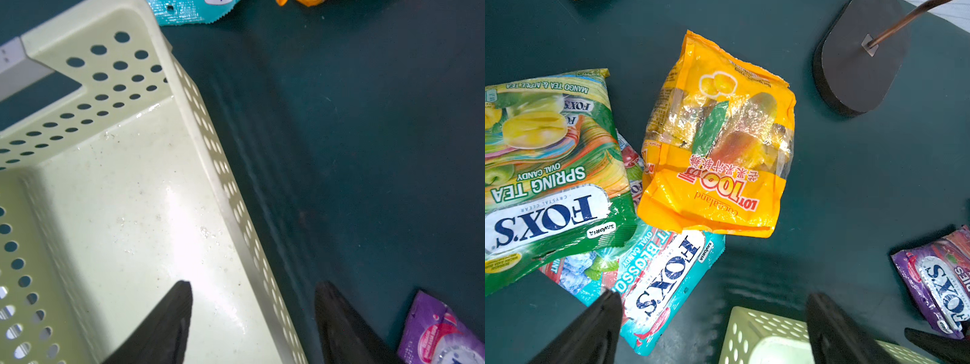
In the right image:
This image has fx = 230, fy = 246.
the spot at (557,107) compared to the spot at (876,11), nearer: The spot at (557,107).
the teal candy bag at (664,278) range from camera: 21.2 cm.
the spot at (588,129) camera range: 18.9 cm.
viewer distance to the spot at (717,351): 24.3 cm.
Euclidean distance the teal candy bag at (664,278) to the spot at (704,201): 8.0 cm.
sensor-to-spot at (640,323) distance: 20.5 cm.
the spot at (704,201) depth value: 20.7 cm.
